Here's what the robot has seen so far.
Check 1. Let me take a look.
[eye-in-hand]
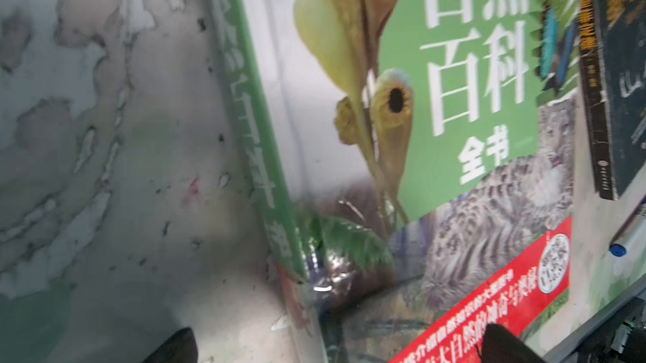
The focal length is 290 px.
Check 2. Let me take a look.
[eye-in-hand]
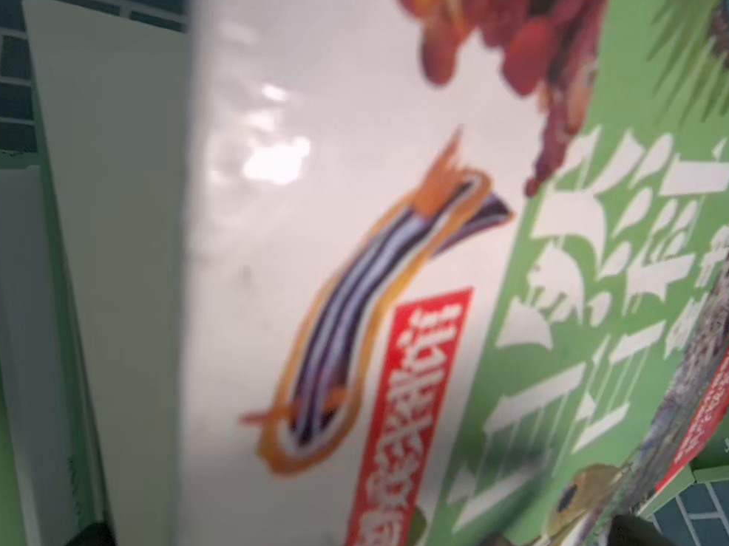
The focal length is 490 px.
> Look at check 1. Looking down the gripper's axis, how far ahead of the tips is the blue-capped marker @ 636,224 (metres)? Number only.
0.217
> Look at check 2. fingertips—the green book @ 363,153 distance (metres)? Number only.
0.077
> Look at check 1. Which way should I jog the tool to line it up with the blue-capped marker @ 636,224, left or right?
right
